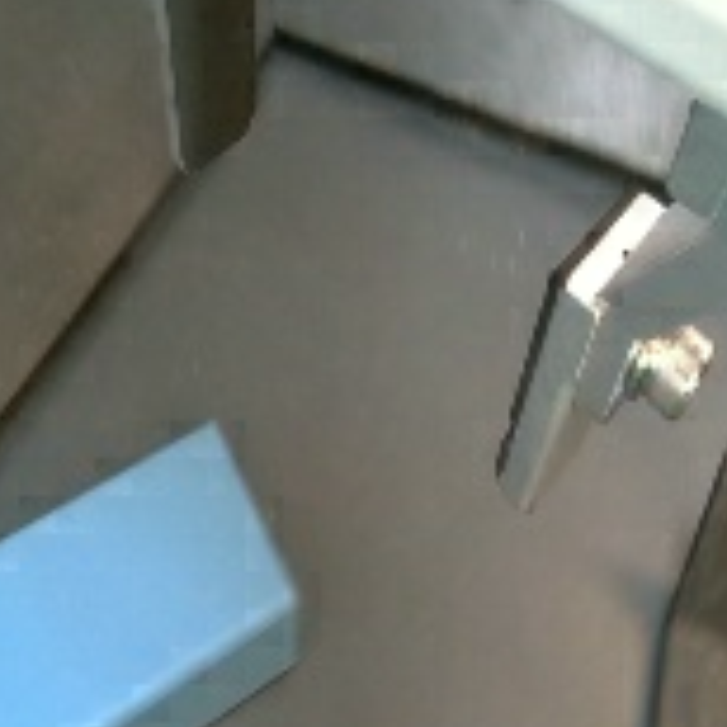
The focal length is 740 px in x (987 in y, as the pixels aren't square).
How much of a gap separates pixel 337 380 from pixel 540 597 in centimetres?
8.5

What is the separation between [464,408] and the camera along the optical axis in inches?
10.05

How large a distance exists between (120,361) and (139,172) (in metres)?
0.060

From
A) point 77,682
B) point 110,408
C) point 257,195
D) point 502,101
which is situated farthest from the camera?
point 502,101

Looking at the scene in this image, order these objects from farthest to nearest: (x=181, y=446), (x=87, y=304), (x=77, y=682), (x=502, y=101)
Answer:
(x=502, y=101)
(x=87, y=304)
(x=181, y=446)
(x=77, y=682)

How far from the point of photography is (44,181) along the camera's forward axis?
0.247 meters

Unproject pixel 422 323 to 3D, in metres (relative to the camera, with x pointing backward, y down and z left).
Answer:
(-0.273, -0.011, -0.021)

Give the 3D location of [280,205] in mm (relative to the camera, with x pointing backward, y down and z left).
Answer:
(-298, -47, 33)

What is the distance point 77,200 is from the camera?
10.08 inches

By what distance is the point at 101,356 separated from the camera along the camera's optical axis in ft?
0.822

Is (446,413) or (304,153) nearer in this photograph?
(446,413)

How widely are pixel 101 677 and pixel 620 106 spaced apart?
260 millimetres

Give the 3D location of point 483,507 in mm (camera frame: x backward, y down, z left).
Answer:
(-236, 34, -38)

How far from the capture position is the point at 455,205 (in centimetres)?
30.8

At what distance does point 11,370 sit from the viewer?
23.1 cm

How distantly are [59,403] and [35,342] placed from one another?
17mm

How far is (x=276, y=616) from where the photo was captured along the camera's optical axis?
0.179 meters

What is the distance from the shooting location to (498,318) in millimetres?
279

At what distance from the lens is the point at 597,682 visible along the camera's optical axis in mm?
210

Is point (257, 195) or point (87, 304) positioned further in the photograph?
point (257, 195)

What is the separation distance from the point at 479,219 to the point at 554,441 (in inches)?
7.12

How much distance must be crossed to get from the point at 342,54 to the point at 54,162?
0.466ft

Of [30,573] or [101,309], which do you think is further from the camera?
[101,309]
